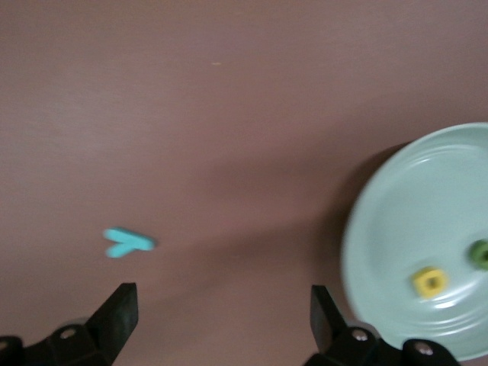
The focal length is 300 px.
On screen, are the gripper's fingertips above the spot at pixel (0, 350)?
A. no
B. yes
B.
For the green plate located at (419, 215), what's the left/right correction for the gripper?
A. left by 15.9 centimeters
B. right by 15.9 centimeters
B.
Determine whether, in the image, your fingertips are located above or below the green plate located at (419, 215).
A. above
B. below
B.
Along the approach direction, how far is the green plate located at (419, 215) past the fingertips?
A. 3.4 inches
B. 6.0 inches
A.
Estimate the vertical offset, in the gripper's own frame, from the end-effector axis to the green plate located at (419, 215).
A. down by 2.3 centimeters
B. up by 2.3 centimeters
B.
